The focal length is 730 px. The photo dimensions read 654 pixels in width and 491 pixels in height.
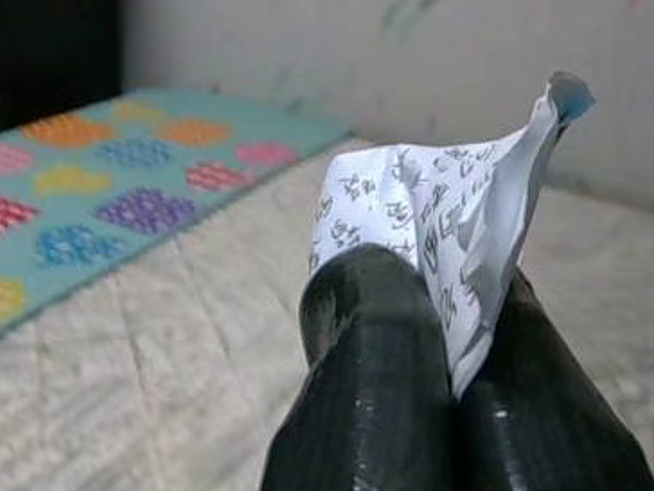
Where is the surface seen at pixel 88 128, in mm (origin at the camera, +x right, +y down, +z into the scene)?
(-459, -225, 1445)

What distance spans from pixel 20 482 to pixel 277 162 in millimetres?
852

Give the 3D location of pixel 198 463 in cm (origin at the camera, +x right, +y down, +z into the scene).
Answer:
(-11.8, 20.1, 68.3)

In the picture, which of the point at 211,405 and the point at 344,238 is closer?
the point at 344,238

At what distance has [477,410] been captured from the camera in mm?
63

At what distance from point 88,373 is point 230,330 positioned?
17.1 centimetres

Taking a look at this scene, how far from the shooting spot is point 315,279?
0.353ft

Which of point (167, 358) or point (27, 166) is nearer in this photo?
point (167, 358)

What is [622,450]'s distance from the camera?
0.062 m

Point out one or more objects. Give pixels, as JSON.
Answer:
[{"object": "crumpled white printed paper", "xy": [439, 209]}]

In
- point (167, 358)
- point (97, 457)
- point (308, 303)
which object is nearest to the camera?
point (308, 303)

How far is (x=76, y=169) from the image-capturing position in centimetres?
127.0

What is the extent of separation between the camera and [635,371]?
887 millimetres

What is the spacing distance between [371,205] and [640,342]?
3.074 feet

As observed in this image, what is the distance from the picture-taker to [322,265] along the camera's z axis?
11.1 centimetres

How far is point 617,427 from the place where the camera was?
0.063m

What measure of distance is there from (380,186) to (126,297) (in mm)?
859

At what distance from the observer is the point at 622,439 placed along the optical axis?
6.2 cm
